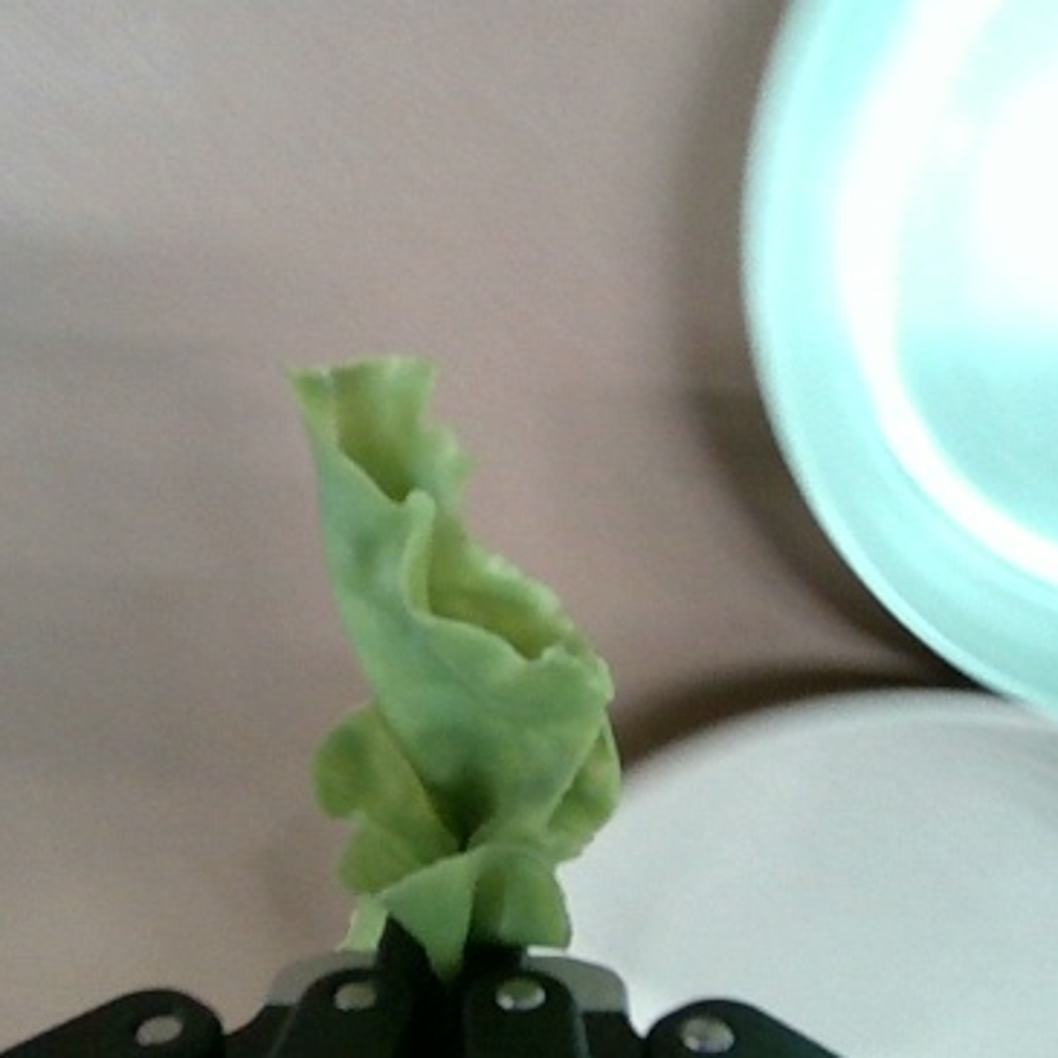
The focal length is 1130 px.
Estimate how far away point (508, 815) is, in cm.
13.2
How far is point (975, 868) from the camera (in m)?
0.249
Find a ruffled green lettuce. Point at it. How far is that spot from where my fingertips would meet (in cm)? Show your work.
Where the fingertips would meet: pixel (466, 944), depth ≈ 16.4 cm
Ruffled green lettuce: pixel (459, 711), depth ≈ 13.1 cm
Forward = object depth − fingertip depth = 13.1 − 16.4 = -3.3 cm
Right of the fingertips ≈ 0.1 cm
Down from the fingertips ≈ -4.0 cm
Straight-line distance = √(forward² + right² + down²) = √((-3.3)² + 0.1² + (-4.0)²) = 5.2 cm
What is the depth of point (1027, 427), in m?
0.224
